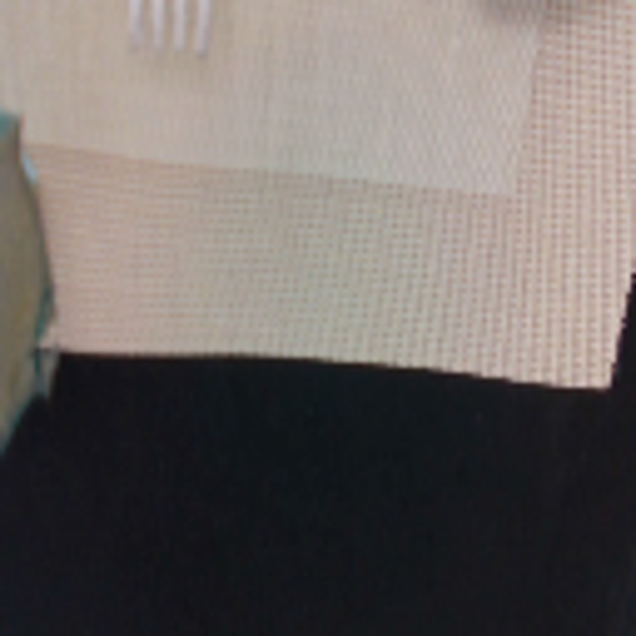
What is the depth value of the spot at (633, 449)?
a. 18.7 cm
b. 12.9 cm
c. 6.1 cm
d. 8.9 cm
a

